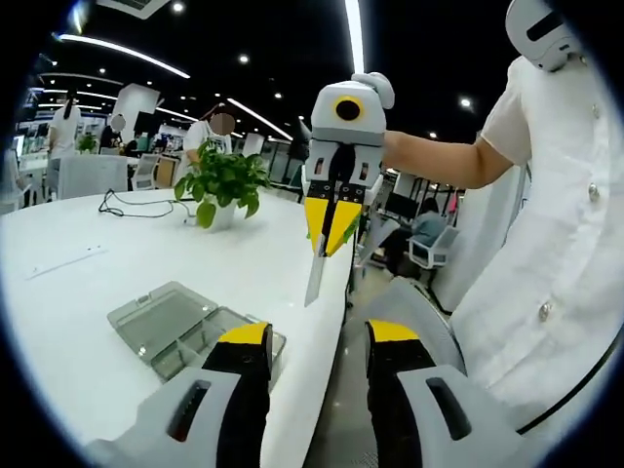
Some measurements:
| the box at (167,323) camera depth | 0.217 m |
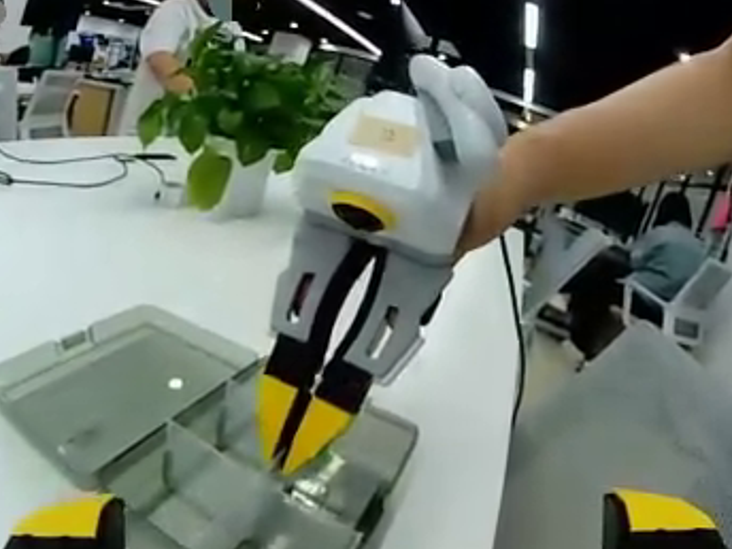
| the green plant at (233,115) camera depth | 0.622 m |
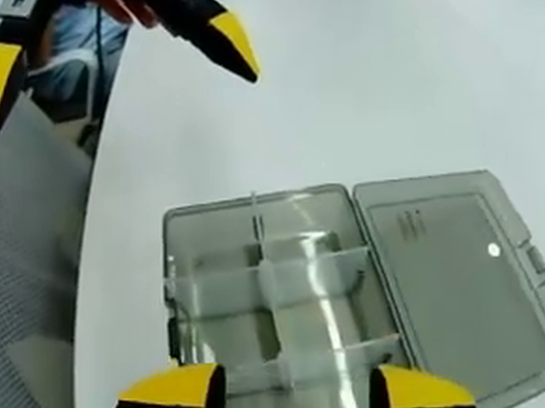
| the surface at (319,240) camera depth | 0.271 m |
